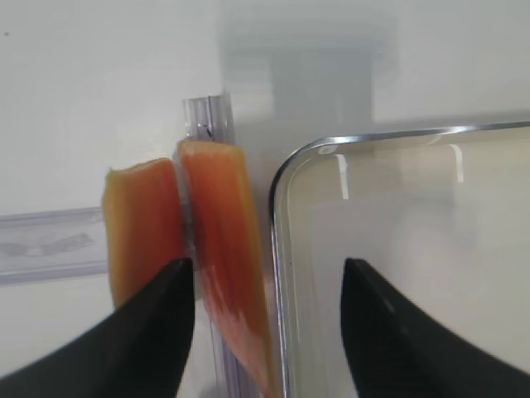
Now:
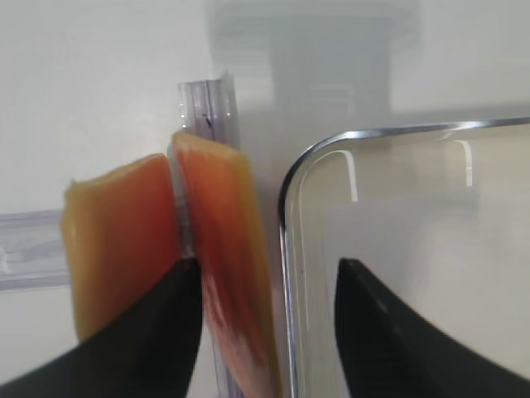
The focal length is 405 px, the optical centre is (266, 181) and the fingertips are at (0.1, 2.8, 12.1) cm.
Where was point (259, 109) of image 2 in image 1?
[255, 119]
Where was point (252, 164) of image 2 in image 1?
[247, 165]
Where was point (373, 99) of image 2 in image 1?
[356, 110]
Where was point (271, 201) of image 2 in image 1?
[262, 202]
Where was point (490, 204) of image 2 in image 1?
[465, 203]
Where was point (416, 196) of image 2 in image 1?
[398, 194]
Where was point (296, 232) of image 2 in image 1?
[284, 227]
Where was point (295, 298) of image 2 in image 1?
[284, 286]
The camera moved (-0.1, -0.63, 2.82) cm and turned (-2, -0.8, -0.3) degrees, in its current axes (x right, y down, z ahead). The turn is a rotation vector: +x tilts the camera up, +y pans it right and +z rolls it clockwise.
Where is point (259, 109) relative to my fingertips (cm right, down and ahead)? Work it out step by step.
Same point in image 1: (255, 119)
Lens distortion: small
With the camera's turn undone = (255, 119) rotated by (2, 0.8, 0.3) degrees = (261, 104)
Shift in y = 104 - 109 = -5 px, too small to triangulate
Depth ≈ 17.4 cm
Right of the camera = (x - centre x) * depth / focal length = (259 - 266) * 17.4 / 405 = -0.3 cm
Down from the camera = (y - centre y) * depth / focal length = (109 - 181) * 17.4 / 405 = -3.1 cm
From the fingertips = (right, down, depth) - fingertips = (-0.3, -3.1, 17.4) - (0.1, 2.8, 12.1) = (-0.4, -5.9, 5.3) cm
Is that point where the fingertips would close? no
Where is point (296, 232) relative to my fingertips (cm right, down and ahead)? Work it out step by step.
Same point in image 1: (284, 227)
Lens distortion: small
With the camera's turn undone = (284, 227) rotated by (2, 0.8, 0.3) degrees = (289, 213)
Shift in y = 213 - 232 = -19 px
Pixels from centre = 213 - 181 = 32 px
Depth = (focal length * move down - pixels from centre * move ahead) / shift = (405 * (-0.63) - 32 * 2.82) / (-19) = (-255.15 - 90.24) / (-19) = -345.39 / (-19) = 18.2 cm
Right of the camera = (x - centre x) * depth / focal length = (296 - 266) * 18.2 / 405 = 1.3 cm
Down from the camera = (y - centre y) * depth / focal length = (232 - 181) * 18.2 / 405 = 2.3 cm
From the fingertips = (right, down, depth) - fingertips = (1.3, 2.3, 18.2) - (0.1, 2.8, 12.1) = (1.2, -0.5, 6.1) cm
Is that point where the fingertips would close? no
